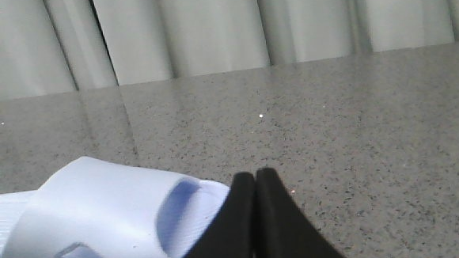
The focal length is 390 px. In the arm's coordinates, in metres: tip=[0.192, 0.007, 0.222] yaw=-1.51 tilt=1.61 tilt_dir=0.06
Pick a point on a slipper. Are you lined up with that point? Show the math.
Slipper: at (104, 221)
Spot straight below the gripper: below the picture
Error right in the picture ≈ -0.101 m
Error up in the picture ≈ 0.093 m
Picture right, in the arm's axes = (cos(yaw), sin(yaw)) = (cos(-1.51), sin(-1.51)) = (0.061, -0.998)
Picture up, in the arm's axes = (-sin(yaw), cos(yaw)) = (0.998, 0.061)
Move = error right * picture right + error up * picture up = -0.101 * (0.061, -0.998) + 0.093 * (0.998, 0.061) = (0.087, 0.106) m
Goal = tip + move = (0.192, 0.007) + (0.087, 0.106) = (0.279, 0.113) m
Length of the move = sqrt(0.087^2 + 0.106^2) = 0.137 m
Lined up (within 0.02 m)? 0.137 >= 0.02, so no
